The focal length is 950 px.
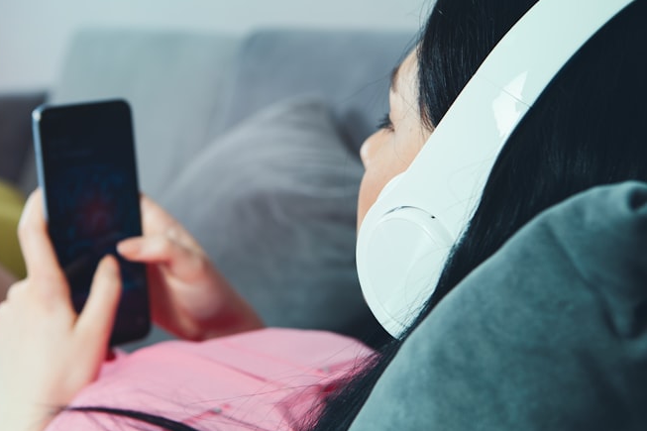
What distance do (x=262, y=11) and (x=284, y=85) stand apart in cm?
59

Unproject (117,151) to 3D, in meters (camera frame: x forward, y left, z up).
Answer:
(0.92, 0.20, 0.06)

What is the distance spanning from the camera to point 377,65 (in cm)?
146

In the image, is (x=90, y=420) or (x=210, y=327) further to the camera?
(x=210, y=327)

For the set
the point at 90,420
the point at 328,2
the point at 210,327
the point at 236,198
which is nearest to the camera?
the point at 90,420

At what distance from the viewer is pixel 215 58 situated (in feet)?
6.05

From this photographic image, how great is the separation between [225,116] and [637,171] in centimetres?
133

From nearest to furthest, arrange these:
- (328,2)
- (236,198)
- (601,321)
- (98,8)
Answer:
(601,321)
(236,198)
(328,2)
(98,8)

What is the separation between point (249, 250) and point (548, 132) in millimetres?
786

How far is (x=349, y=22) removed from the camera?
194 cm

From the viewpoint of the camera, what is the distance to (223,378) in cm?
73

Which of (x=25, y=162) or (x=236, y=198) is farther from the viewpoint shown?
(x=25, y=162)

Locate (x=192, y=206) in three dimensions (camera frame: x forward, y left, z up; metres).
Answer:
(1.37, 0.19, 0.01)

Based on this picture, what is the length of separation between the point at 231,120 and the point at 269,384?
3.41 feet

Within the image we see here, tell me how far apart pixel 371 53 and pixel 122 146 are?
0.66 m

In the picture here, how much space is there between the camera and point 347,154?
1356 millimetres

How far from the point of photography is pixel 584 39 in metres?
0.46

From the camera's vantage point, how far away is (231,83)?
1754 millimetres

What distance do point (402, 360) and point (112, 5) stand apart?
2438 mm

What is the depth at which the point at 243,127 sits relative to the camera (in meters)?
1.50

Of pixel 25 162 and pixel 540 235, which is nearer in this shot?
pixel 540 235

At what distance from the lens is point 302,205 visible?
3.95 feet

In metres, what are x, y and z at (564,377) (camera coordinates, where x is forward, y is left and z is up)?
(0.33, -0.08, -0.05)
